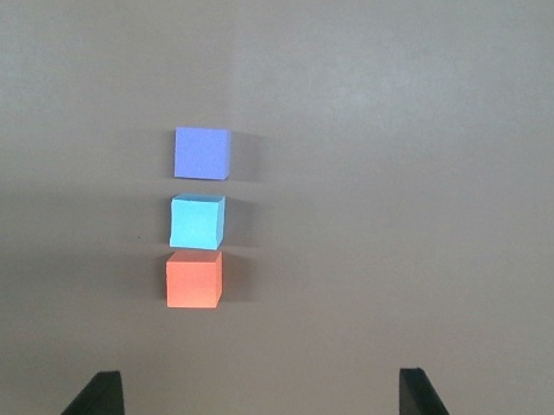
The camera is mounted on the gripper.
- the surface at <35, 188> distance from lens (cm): 63.4
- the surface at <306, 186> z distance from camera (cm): 62.7
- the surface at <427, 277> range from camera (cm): 64.5
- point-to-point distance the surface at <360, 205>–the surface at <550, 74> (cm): 29.9
